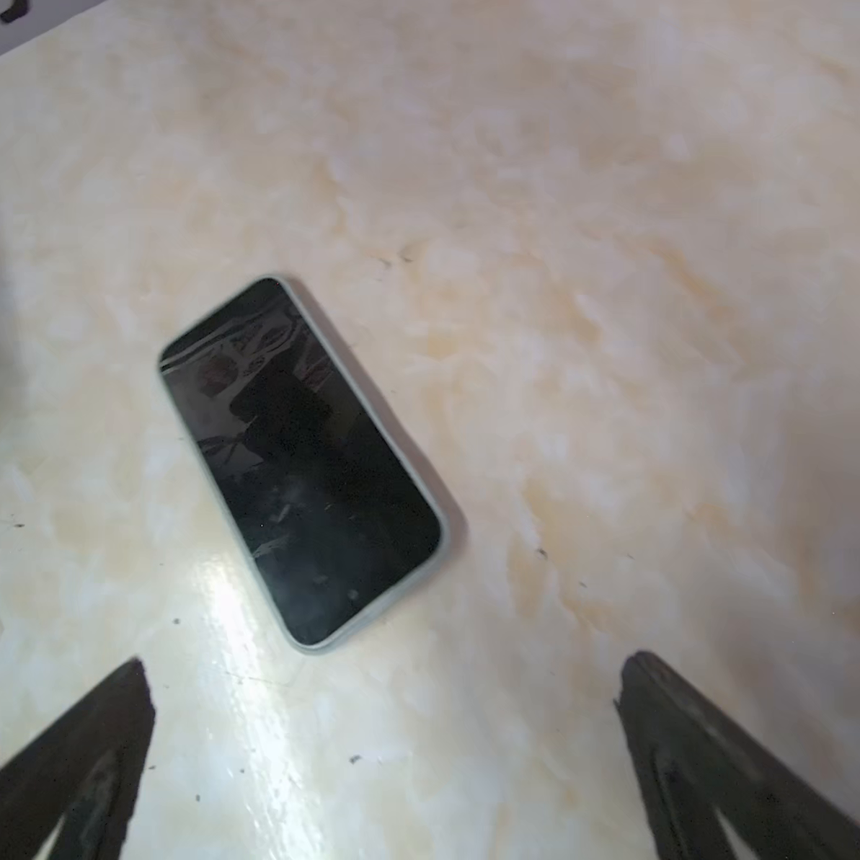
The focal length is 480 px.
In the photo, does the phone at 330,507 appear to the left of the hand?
yes
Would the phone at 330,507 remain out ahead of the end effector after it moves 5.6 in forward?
no
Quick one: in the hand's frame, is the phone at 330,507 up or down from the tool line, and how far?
down 1.2 in
